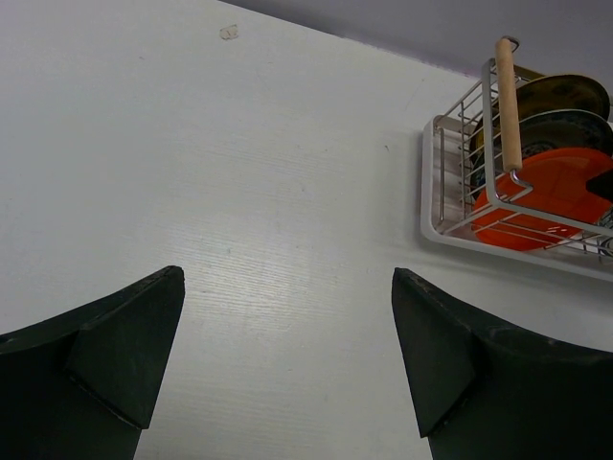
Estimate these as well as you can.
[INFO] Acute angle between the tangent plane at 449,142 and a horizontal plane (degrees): 3°
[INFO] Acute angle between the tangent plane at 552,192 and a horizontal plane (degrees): 56°
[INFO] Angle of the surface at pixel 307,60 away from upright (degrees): 90°
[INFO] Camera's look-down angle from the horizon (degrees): 67°
